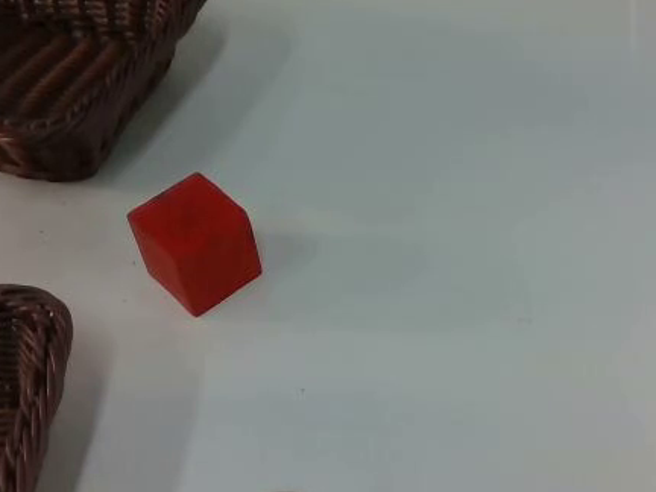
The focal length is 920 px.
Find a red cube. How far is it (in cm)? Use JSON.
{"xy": [193, 233], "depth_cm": 48.7}
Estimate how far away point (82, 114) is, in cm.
53.5
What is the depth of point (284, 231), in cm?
54.9
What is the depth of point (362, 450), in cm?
44.6
